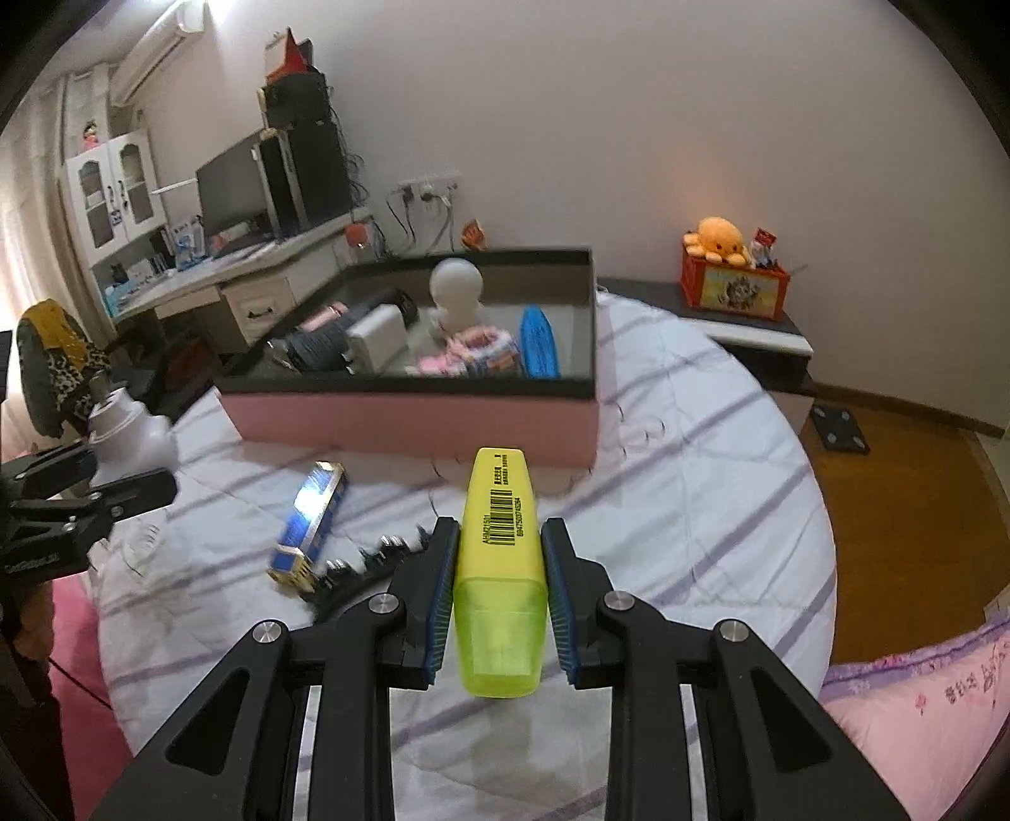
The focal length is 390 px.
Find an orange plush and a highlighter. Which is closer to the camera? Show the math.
Orange plush: at (717, 240), depth ≈ 86.9 cm
Highlighter: at (499, 591), depth ≈ 9.2 cm
Depths: 9.2 < 86.9
Answer: highlighter
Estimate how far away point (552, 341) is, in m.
0.298
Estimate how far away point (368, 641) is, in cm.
6.4
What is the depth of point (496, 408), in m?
0.205
